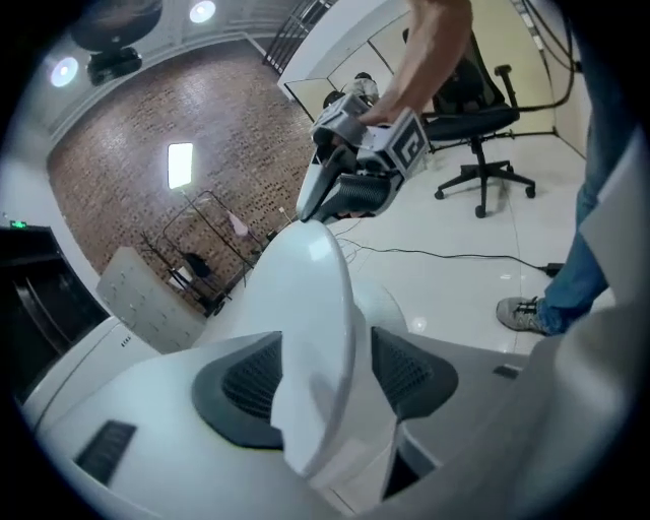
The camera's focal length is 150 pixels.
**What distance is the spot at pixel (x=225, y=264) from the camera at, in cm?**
247.4 cm

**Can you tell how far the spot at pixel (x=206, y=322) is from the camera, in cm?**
213.9 cm

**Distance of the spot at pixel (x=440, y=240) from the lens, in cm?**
72.2 cm

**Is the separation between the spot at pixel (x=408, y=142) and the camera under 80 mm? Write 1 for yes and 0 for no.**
0

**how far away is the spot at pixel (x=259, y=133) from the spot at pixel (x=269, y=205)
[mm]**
1590 mm

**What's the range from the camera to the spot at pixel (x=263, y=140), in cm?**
259.4 cm

